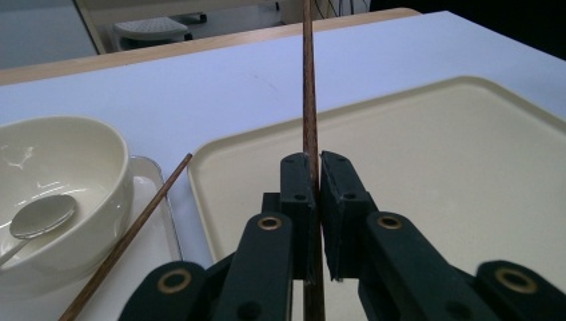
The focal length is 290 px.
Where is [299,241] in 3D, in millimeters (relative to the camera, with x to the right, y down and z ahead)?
(4, 22, 78)

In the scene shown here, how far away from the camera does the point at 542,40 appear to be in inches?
33.97

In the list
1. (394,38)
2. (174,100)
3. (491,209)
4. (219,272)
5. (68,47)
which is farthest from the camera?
(68,47)

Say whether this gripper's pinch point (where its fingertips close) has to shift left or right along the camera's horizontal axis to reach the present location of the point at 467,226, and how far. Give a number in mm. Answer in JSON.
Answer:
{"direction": "right", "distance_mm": 134}

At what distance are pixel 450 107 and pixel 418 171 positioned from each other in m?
0.126

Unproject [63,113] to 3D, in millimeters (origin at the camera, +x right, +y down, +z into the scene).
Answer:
(-240, -52, 313)

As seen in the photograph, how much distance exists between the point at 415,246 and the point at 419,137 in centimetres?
26.7

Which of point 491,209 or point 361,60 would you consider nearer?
point 491,209

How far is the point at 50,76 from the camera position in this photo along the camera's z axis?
1.327ft

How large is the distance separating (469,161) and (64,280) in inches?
12.93

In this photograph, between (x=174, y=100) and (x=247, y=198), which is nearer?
(x=247, y=198)

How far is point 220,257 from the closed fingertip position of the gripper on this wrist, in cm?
11.6

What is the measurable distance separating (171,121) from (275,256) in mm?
283

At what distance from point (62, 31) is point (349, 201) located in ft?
4.825

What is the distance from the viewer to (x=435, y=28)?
1.669ft

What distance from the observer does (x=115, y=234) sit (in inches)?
6.93

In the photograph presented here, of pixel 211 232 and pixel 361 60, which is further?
pixel 361 60

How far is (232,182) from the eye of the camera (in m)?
0.249

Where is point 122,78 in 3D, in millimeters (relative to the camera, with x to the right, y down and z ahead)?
(-205, -105, 366)

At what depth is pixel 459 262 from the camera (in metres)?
0.204

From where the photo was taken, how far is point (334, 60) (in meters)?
0.414

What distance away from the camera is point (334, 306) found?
18.1cm

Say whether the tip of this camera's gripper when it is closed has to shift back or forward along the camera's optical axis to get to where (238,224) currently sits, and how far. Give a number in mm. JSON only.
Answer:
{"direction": "forward", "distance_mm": 107}

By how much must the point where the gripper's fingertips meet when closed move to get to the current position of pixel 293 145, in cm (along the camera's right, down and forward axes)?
(0.0, -2.3, 17.1)

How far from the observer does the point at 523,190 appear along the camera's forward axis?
0.252 metres

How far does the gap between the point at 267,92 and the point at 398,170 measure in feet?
0.581

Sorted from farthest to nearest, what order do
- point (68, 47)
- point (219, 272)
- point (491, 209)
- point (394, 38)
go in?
point (68, 47)
point (394, 38)
point (491, 209)
point (219, 272)
